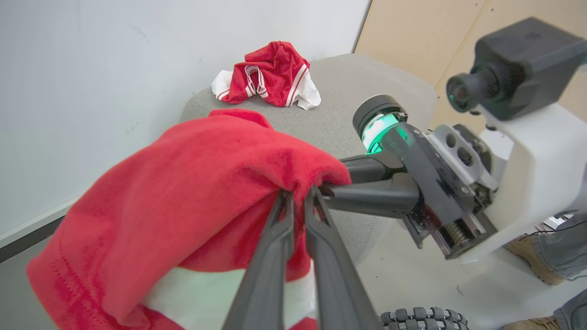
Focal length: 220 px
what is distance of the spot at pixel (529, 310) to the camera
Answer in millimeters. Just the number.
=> 660
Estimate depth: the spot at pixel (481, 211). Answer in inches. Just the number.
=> 4.8
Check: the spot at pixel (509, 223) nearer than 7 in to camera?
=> Yep.
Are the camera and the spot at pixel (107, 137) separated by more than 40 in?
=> Nope.
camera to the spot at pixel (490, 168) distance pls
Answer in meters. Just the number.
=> 0.122
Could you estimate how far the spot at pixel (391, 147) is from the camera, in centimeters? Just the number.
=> 15.7
